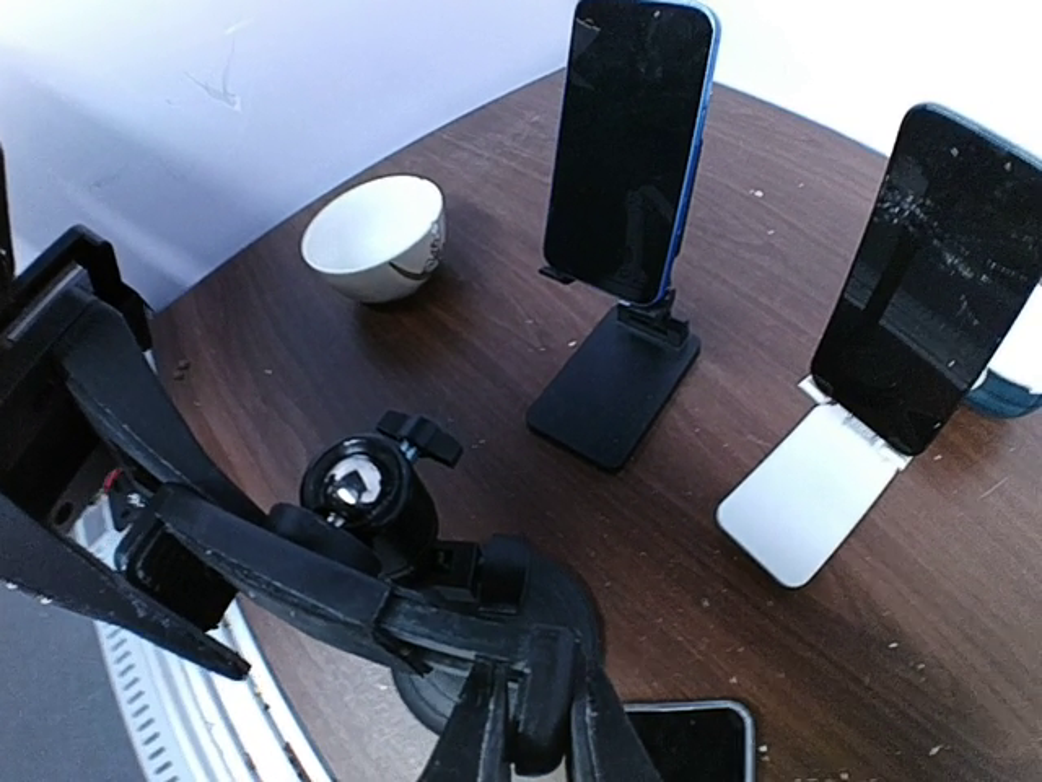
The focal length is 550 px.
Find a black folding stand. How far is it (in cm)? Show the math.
Location: (603, 403)
Opposite edges: (566, 449), (672, 316)
Apparent size = √((672 − 566)² + (449 − 316)²) = 170 px
True size ≈ 11.0 cm
Distance = focal length × true size / apparent size = 550 × 11.0 / 170 = 35.6 cm
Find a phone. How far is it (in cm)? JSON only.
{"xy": [642, 57], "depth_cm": 20.9}
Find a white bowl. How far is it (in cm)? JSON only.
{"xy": [375, 240], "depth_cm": 45.1}
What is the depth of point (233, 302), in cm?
48.7
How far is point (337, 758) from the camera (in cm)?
24.5
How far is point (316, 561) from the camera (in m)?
0.087
